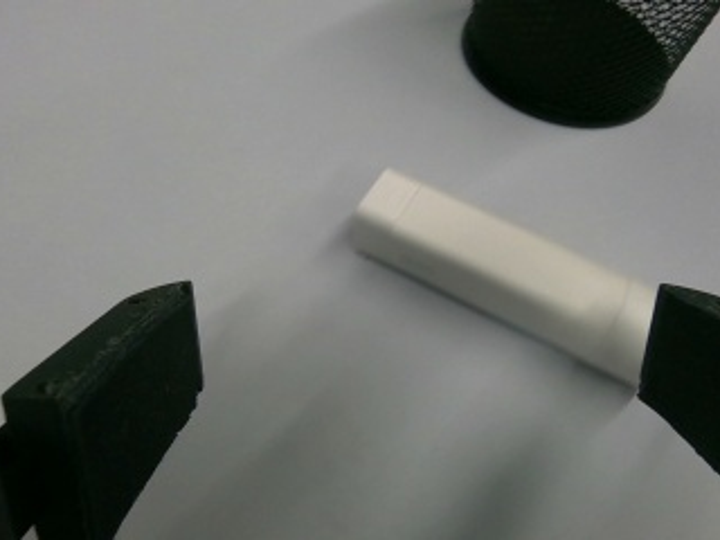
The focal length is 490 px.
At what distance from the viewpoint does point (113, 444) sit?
0.210 feet

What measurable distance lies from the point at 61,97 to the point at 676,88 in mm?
235

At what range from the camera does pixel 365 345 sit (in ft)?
0.442

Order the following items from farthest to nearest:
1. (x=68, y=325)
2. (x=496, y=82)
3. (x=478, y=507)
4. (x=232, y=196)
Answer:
(x=496, y=82) > (x=232, y=196) > (x=68, y=325) > (x=478, y=507)

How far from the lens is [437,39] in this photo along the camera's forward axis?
0.661 ft

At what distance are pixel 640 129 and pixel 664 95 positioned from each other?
0.025 metres

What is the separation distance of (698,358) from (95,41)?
0.225 meters

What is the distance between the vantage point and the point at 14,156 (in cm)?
16.5

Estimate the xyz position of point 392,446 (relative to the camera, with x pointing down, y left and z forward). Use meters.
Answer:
(0.044, -0.008, 0.121)

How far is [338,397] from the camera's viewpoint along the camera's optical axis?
0.128 metres

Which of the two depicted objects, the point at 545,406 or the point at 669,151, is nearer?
the point at 545,406

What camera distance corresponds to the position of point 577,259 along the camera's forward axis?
12.5 cm

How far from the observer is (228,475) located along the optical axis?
11.8 centimetres

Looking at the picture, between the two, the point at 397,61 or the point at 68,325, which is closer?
the point at 68,325

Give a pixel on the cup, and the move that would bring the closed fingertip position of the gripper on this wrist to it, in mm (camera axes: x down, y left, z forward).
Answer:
(581, 52), offset (-78, -58, 43)

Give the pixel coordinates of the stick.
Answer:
[498, 264]

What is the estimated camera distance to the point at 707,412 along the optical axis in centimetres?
7.3

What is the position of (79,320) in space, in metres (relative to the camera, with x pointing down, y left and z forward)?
(0.014, 0.077, 0.137)

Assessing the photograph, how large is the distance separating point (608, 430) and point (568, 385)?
15mm
